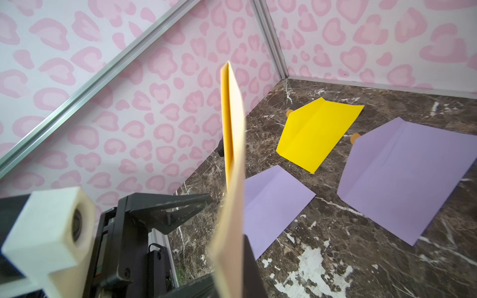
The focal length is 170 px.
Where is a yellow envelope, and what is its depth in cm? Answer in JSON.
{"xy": [318, 123], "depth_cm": 47.7}
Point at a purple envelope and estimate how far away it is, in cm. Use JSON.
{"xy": [408, 164], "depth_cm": 31.7}
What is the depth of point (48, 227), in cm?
6.9
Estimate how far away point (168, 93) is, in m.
0.565
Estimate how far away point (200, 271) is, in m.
0.411
